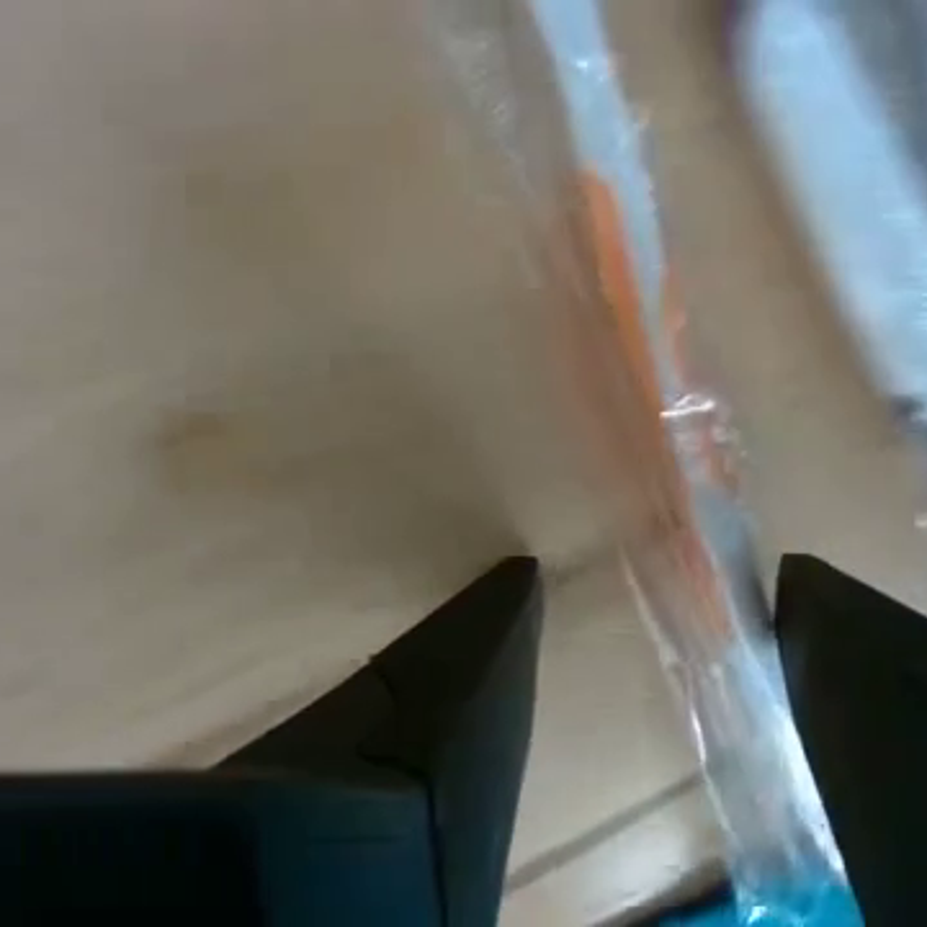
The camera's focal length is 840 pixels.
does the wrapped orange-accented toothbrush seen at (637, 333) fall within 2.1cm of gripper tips no
